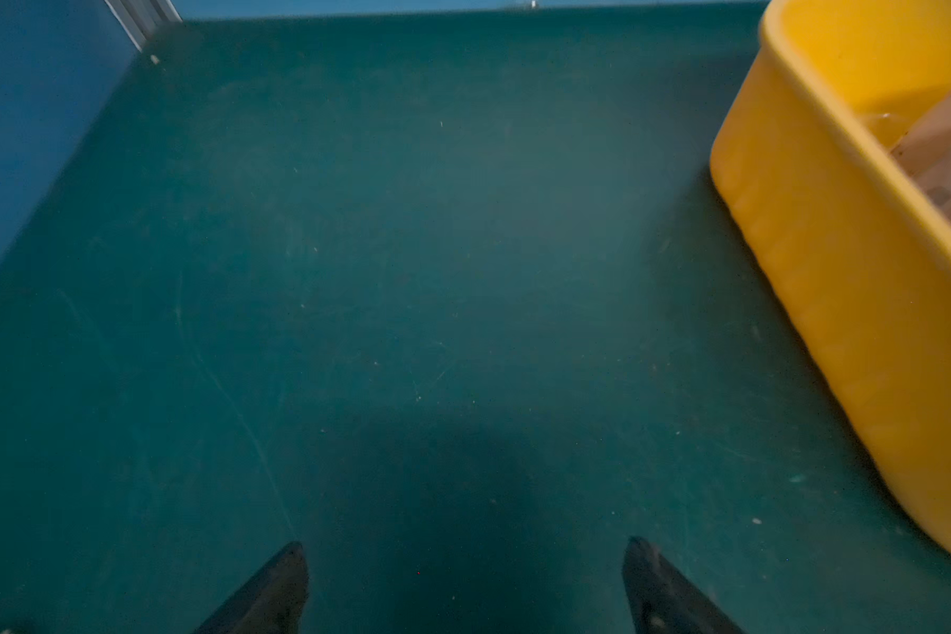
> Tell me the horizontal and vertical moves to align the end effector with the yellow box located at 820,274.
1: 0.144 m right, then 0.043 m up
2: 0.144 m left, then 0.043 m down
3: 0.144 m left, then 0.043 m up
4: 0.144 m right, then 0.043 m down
1
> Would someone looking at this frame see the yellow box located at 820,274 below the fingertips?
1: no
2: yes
1
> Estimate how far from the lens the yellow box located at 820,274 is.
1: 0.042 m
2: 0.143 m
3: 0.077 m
2
